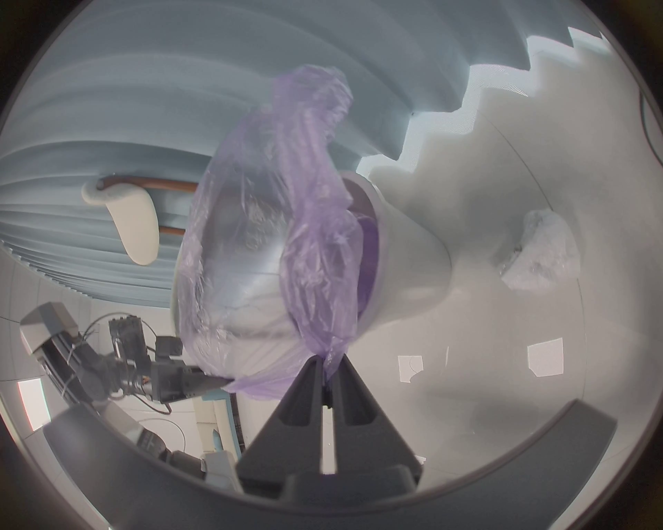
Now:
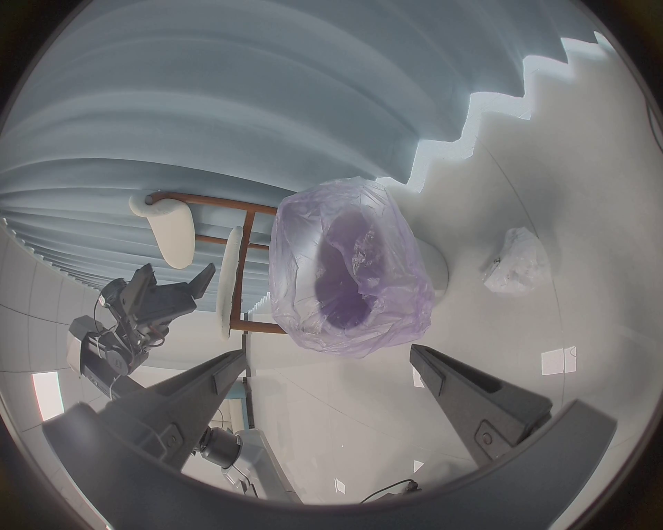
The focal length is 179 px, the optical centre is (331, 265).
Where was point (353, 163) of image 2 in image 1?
[335, 139]
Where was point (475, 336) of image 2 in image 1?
[485, 343]
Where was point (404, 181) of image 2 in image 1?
[395, 158]
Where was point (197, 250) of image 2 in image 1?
[162, 243]
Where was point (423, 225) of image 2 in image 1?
[418, 209]
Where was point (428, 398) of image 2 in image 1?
[424, 413]
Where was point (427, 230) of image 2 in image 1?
[423, 215]
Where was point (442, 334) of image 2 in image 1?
[442, 341]
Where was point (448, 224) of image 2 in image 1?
[449, 208]
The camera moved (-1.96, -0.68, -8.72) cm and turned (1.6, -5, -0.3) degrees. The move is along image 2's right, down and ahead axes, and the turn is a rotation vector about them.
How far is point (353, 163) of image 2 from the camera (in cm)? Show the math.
In image 1: (335, 139)
Lens distortion: too large to triangulate
Depth by eye ≈ 51.8 cm
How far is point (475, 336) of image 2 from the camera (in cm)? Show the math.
In image 1: (485, 343)
Lens distortion: too large to triangulate
Depth by eye ≈ 28.2 cm
